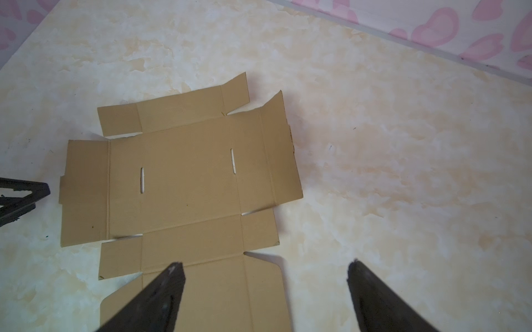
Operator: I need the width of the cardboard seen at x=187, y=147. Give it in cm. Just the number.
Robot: 20.5
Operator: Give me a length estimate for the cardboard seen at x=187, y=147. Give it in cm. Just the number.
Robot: 33.8
